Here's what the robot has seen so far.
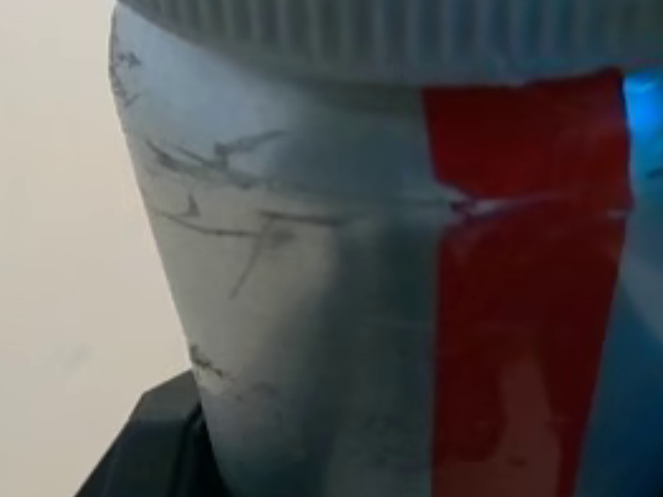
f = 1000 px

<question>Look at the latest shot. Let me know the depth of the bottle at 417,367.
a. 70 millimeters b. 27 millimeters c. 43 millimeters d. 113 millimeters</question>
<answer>a</answer>
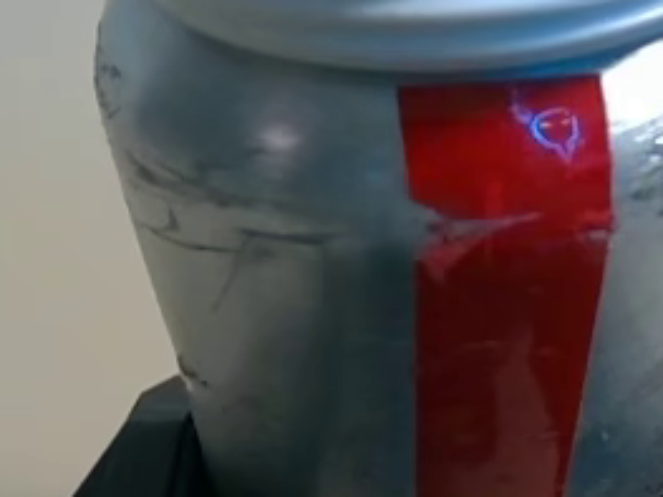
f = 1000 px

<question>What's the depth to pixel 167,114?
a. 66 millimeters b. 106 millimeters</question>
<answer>a</answer>
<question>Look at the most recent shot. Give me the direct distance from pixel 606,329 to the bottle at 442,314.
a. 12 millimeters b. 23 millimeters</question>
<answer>a</answer>
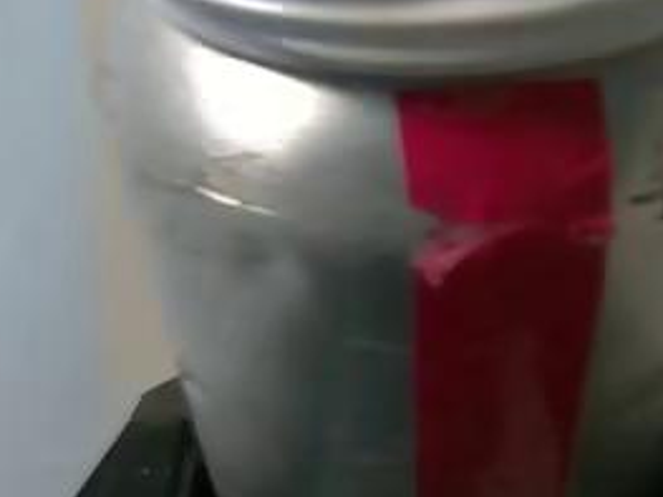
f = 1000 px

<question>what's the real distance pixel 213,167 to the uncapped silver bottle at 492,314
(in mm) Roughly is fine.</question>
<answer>20 millimeters</answer>
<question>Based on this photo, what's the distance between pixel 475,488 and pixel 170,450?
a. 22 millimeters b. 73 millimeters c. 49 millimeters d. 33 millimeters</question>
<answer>d</answer>
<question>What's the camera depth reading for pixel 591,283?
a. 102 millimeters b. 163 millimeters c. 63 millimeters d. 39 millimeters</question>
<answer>c</answer>
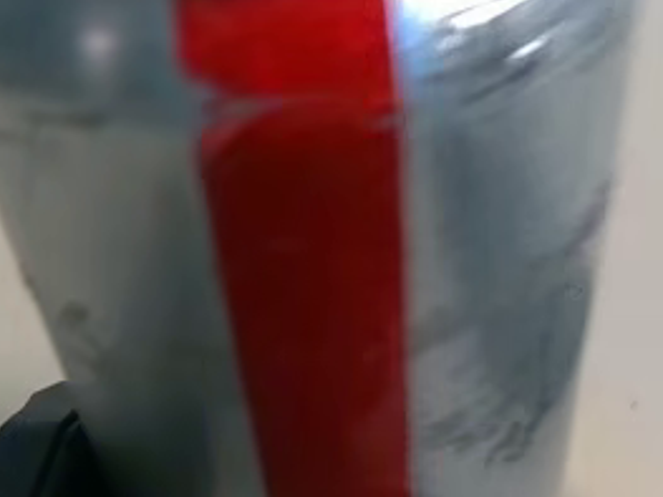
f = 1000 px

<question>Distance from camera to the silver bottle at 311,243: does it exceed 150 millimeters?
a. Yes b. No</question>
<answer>b</answer>
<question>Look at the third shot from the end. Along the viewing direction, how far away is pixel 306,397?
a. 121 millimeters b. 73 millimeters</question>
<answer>b</answer>
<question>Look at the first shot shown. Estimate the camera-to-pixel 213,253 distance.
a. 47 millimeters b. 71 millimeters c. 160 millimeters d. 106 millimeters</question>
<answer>b</answer>
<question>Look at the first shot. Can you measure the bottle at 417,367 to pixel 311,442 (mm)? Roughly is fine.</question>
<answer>14 millimeters</answer>
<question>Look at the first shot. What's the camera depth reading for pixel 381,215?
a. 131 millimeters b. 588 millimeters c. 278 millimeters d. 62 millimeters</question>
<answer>d</answer>
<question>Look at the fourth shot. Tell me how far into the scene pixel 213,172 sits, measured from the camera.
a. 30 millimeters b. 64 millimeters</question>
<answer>b</answer>
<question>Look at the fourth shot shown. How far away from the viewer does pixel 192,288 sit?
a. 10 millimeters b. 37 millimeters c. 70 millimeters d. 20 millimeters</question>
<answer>c</answer>
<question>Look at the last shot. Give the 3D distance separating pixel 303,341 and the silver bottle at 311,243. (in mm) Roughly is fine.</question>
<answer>9 millimeters</answer>
